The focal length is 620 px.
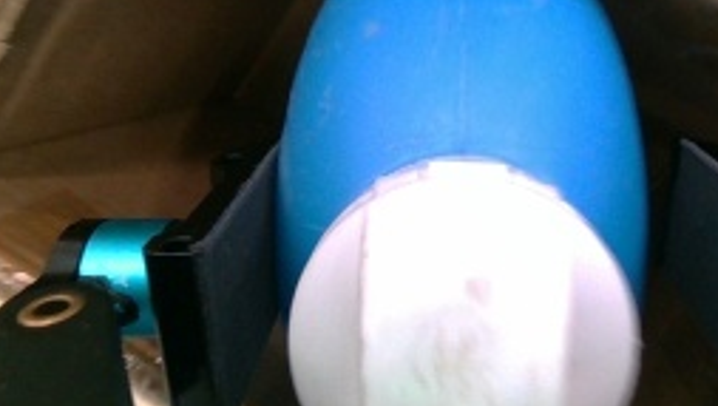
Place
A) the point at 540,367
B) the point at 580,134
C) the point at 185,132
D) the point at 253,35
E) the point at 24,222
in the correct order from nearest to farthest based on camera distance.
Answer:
the point at 540,367 → the point at 580,134 → the point at 24,222 → the point at 185,132 → the point at 253,35

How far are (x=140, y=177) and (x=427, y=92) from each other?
0.091 meters

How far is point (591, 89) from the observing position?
0.080 meters

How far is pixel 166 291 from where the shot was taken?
74mm

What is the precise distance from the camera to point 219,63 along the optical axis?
0.677 feet

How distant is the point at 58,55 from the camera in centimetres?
11.1

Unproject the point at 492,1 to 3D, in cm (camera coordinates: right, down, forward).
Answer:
(1.9, -2.8, 8.3)

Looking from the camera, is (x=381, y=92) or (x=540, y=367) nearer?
(x=540, y=367)

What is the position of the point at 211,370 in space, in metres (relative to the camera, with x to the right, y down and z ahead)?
(-0.017, 0.020, 0.078)

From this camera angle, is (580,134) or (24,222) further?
(24,222)

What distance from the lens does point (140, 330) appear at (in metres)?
0.082

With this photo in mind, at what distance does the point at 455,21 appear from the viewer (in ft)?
0.268

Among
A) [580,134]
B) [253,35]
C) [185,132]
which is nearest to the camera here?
[580,134]

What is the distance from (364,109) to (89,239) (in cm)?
3.9

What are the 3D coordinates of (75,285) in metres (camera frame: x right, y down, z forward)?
(-0.032, 0.009, 0.074)

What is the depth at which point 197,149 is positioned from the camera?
0.604 feet

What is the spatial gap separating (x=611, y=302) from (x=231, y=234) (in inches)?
1.81

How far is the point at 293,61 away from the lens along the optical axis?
0.808 feet

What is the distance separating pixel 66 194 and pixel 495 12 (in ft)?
0.283

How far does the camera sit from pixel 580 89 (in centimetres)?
7.9

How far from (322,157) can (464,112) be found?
0.020 meters

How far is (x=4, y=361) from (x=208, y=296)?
0.80 inches
